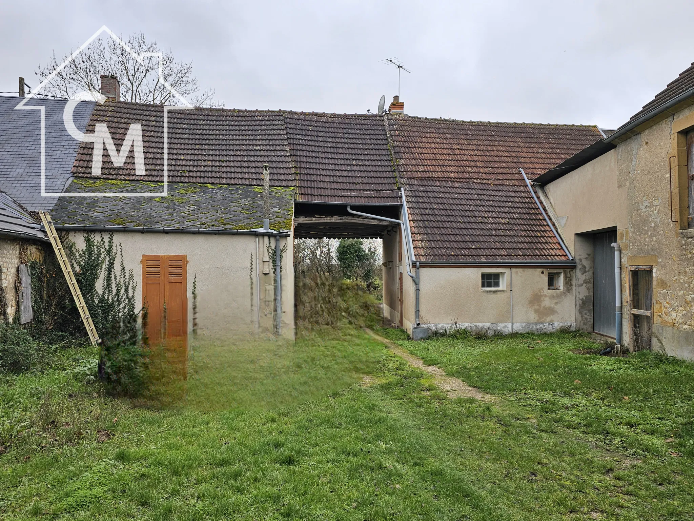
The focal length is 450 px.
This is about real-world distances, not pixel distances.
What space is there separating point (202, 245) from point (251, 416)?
548 cm

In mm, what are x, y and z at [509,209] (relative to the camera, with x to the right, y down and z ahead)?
(5171, -1609, 14148)

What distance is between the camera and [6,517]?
3.39 metres

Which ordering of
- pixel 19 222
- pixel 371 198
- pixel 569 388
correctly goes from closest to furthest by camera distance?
pixel 569 388, pixel 19 222, pixel 371 198

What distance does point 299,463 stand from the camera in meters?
4.39

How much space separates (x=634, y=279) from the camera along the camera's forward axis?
9.80 metres

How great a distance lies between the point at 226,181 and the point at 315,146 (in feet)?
12.3

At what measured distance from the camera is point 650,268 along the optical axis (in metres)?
9.16

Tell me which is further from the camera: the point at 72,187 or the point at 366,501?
the point at 72,187

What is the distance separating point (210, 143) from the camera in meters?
14.7

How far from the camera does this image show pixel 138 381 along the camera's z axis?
6.05 metres

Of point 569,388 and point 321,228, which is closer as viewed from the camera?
point 569,388

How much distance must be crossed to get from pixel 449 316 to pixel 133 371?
8.58 m

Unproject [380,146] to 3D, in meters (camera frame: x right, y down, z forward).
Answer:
(1.19, -4.10, 16.03)

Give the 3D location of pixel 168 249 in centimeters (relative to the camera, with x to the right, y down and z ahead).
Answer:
(-404, -25, 1008)

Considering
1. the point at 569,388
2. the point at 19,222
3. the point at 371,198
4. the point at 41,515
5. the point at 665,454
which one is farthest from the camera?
the point at 371,198

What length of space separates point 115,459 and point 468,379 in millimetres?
5695

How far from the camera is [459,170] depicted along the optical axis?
1531cm

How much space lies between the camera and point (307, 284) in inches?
392

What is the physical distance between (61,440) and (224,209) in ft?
24.0

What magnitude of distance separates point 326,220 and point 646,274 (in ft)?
25.7

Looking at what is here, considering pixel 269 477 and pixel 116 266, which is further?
pixel 116 266

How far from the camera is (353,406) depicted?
6.12m
